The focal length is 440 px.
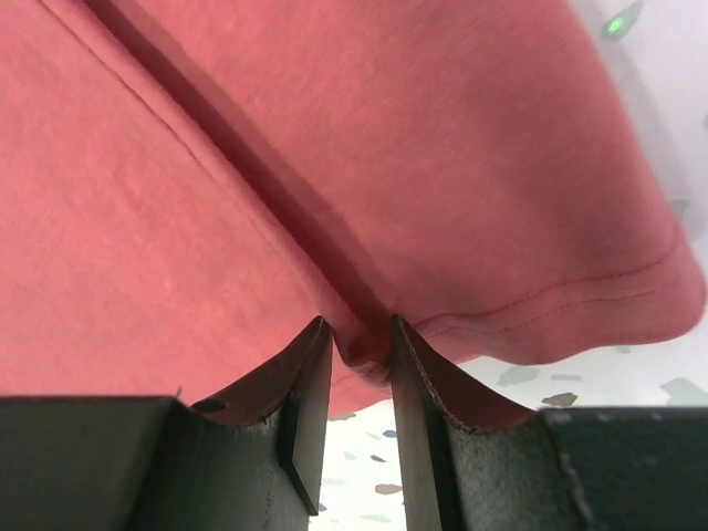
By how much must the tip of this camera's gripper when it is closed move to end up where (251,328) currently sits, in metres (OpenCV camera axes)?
(-0.044, 0.005, 0.028)

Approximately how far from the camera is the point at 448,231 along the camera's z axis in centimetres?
12.8

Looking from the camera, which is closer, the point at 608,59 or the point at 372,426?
the point at 608,59

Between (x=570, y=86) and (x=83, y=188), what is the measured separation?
15.3cm

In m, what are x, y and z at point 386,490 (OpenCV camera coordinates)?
(0.014, 0.125, 0.249)

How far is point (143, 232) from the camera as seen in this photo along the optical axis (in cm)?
15.7

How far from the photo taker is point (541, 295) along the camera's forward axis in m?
0.130

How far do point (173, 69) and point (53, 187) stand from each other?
0.073 metres

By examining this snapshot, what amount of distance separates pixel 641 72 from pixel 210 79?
104 mm

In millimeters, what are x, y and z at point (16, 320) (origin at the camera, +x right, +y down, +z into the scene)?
(-171, 24, 212)

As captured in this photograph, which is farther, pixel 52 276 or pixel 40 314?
pixel 40 314

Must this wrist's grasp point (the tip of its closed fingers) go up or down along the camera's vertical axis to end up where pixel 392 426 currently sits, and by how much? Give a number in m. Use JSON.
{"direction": "down", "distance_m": 0.055}

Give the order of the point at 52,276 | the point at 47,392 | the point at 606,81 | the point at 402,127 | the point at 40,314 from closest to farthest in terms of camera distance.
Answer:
the point at 606,81
the point at 402,127
the point at 52,276
the point at 40,314
the point at 47,392

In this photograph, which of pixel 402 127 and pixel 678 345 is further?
pixel 678 345

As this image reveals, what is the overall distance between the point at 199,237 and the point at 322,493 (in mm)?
193

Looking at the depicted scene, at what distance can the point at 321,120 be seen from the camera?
11.5 cm

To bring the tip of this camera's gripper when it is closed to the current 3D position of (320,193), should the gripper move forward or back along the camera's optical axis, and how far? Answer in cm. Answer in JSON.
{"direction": "back", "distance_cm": 1.8}

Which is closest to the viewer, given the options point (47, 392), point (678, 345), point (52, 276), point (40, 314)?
point (678, 345)

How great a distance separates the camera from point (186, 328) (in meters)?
0.188

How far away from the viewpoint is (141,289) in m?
0.178

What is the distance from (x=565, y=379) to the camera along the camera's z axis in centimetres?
16.1

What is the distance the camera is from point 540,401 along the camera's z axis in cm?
17.1

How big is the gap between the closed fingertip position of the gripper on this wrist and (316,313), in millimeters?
22

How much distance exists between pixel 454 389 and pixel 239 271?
0.332ft

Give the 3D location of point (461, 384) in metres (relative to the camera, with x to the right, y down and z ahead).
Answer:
(0.020, 0.022, 0.087)

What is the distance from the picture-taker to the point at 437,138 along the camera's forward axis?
0.110 meters

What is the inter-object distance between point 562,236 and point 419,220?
39 mm
